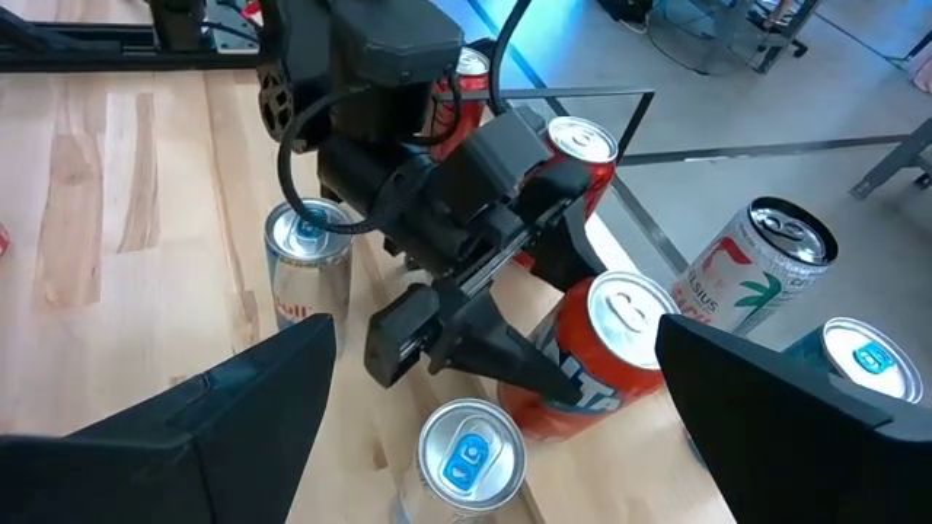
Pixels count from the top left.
What side-to-side motion aligns the claw with the silver can near (772, 252) (mm)? Leave out the unit. Use signs: + is right.
Answer:
+161
how far is the hand from the red Coca-Cola can near (474, 60) at the finger tips
In mm, please. Leave out the unit.
Answer:
435
From the tips of the fingers, how far forward along the approach axis is the silver can near (772, 252) (mm)? Leave out the unit.
Answer:
149
